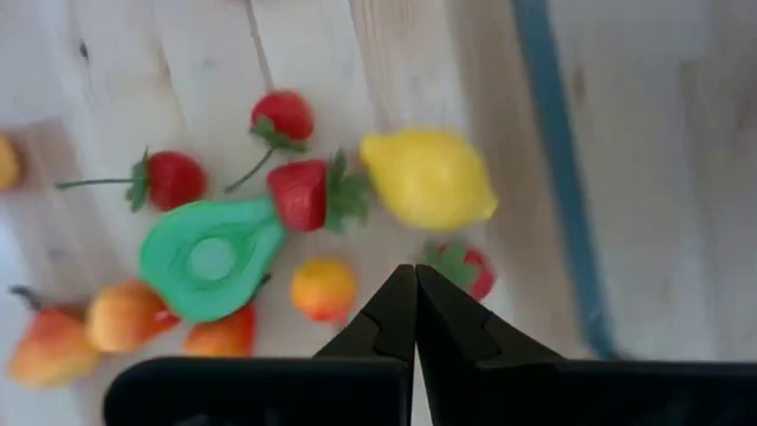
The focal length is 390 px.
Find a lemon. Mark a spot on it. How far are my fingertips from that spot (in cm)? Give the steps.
Where the fingertips would meet: pixel (416, 281), depth ≈ 10.9 cm
Lemon: pixel (427, 167), depth ≈ 15.6 cm
Forward = object depth - fingertip depth = 15.6 - 10.9 = 4.7 cm
Right of the fingertips ≈ 0.9 cm
Down from the fingertips ≈ -3.8 cm
Total distance = √(forward² + right² + down²) = √(4.7² + 0.9² + (-3.8)²) = 6.1 cm
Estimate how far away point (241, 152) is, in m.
0.180
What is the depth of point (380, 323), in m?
0.070
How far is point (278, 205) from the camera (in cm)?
16.4
